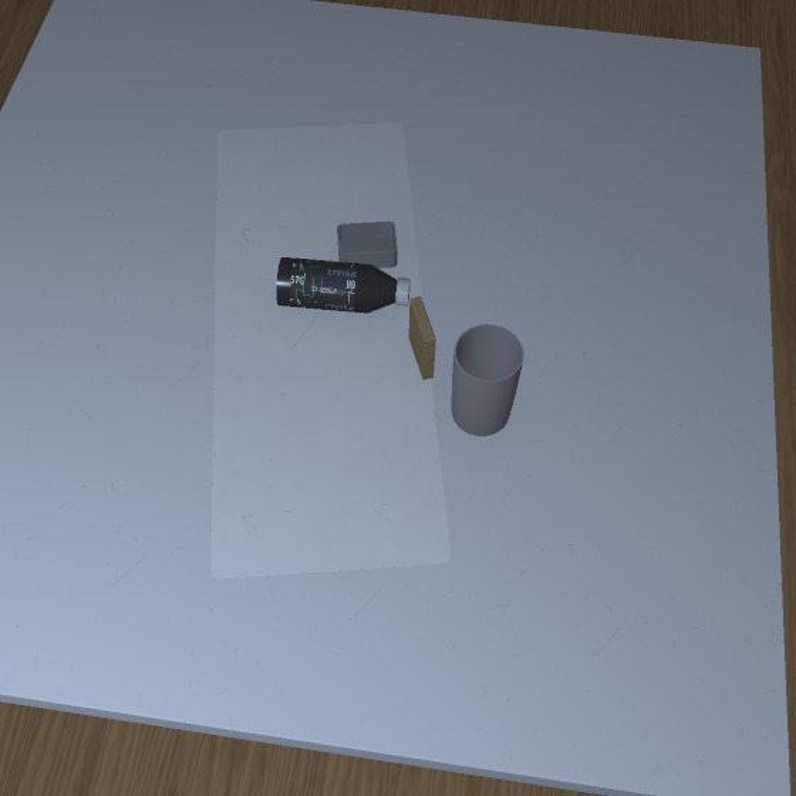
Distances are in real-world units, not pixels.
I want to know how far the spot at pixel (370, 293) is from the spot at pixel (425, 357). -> 9.9 cm
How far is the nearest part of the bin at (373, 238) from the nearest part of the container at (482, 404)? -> 17.7 cm
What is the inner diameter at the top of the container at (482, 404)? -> 6.3 cm
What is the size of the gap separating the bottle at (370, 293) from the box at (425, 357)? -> 2.6 cm
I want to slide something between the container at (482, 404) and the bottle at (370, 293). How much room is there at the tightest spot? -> 10.8 cm
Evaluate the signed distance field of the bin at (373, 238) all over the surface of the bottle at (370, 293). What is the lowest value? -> 1.7 cm
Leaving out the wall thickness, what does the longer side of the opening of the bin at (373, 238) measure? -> 6.1 cm
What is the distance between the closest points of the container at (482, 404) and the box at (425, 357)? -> 3.0 cm
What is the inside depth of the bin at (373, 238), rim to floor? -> 2.5 cm
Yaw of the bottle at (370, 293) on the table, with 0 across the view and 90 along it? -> 6°
